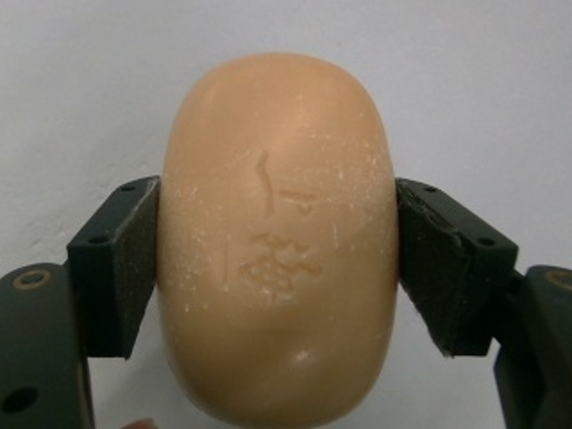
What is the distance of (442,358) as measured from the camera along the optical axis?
0.474ft

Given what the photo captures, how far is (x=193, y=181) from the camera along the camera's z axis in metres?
0.090

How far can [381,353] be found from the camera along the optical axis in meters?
0.094

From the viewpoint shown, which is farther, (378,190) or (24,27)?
(24,27)

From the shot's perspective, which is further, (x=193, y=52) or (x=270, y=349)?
(x=193, y=52)

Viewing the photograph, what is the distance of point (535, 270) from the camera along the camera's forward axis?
0.255 ft

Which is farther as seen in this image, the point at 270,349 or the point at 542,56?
the point at 542,56

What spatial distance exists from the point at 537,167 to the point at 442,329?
112 mm

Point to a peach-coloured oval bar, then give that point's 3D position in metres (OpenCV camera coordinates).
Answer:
(277, 242), at (-0.002, 0.006, 0.084)

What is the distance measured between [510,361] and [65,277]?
0.276ft

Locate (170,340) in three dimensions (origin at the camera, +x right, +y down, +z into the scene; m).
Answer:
(-0.027, 0.029, 0.088)

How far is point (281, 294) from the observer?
0.082 metres

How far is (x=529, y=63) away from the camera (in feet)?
0.559

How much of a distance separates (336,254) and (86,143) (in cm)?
10.5

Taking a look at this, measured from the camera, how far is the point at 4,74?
137mm

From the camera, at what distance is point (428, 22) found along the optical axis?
16.7 cm

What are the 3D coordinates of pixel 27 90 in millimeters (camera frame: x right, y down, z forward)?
(-97, -47, 137)
